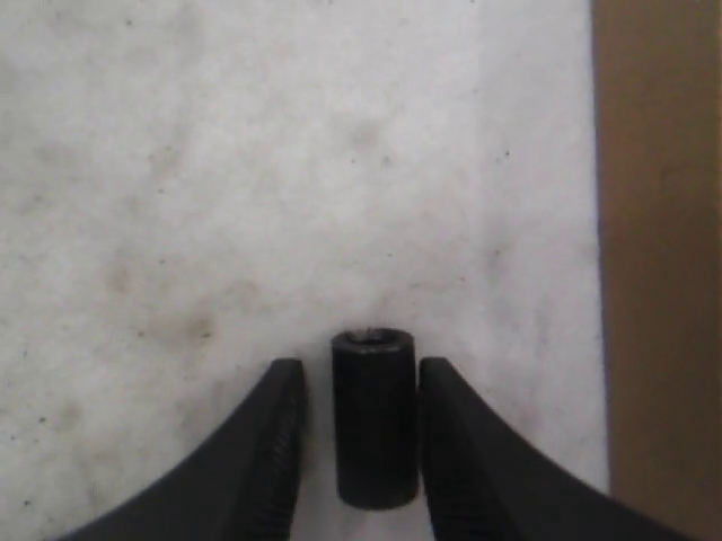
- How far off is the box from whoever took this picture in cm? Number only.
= 11
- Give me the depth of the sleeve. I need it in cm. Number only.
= 11
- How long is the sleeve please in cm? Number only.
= 4
